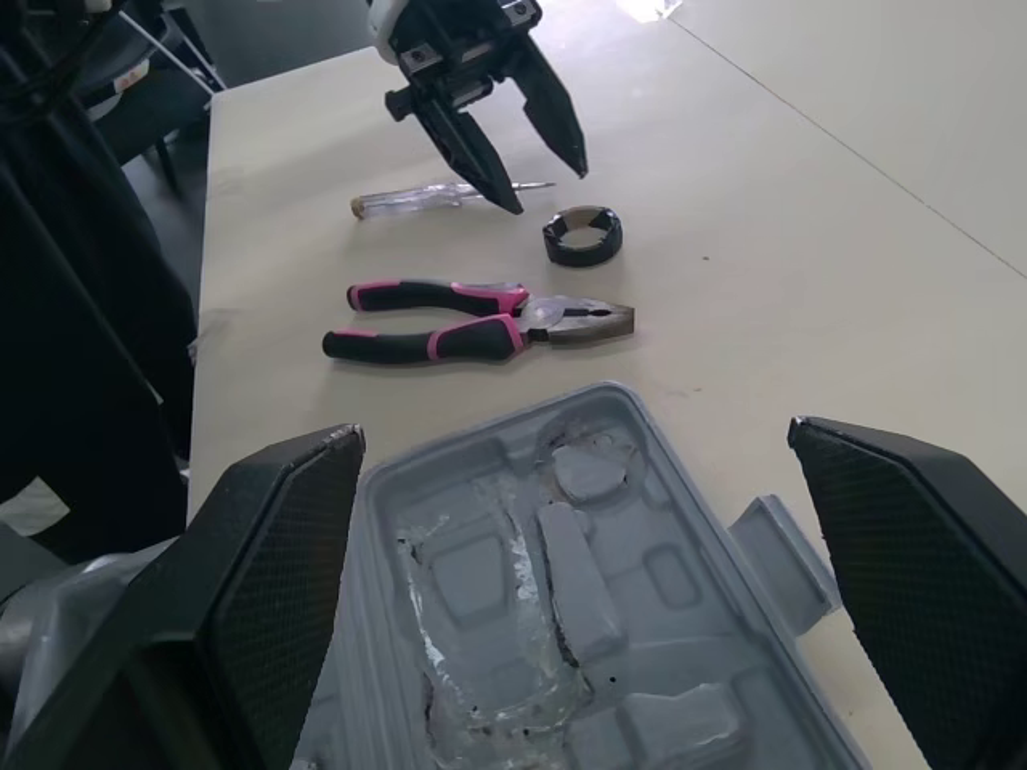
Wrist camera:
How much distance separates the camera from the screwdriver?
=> 40.7 cm.
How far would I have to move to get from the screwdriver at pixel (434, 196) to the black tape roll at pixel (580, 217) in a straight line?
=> 10.3 cm.
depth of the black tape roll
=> 36.1 cm.
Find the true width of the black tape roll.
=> 4.2 cm.
